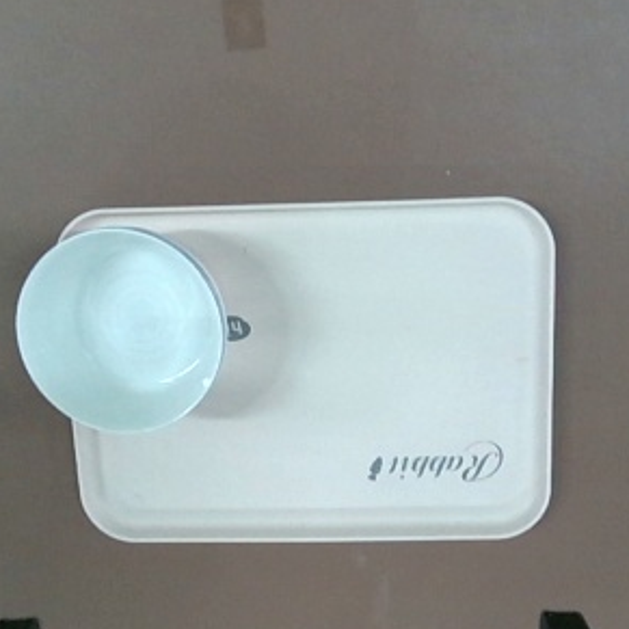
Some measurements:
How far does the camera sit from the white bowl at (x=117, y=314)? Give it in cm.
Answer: 51.9
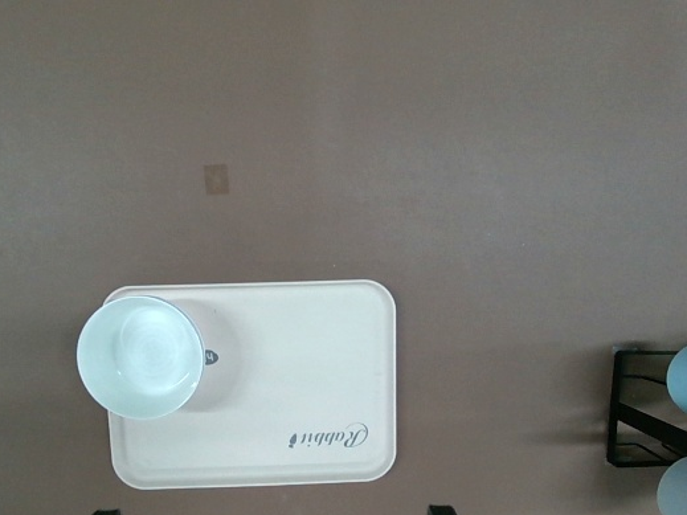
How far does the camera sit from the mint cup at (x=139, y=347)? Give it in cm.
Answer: 53.0
